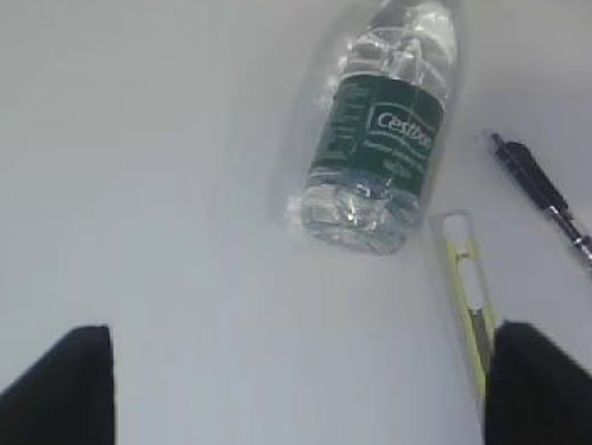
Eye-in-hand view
What's the distance to the knife near 469,293 from the camera position (centimeters)?
45.7cm

distance from camera to the bottle near 384,115 (centimeters)?
42.7cm

Tell me the distance from the viewpoint to point 44,170. I need it in centimeters.
48.2cm

Which is more close to camera, point 334,141 or point 4,31?
point 334,141

Next, the distance between the knife near 469,293 and the bottle near 384,115. I need it in centimeters.
10.9cm

Say the depth of point 105,175. I need it in centimeters.
48.0cm

For this image, determine the depth of point 290,293. I need it in centimeters.
46.4cm

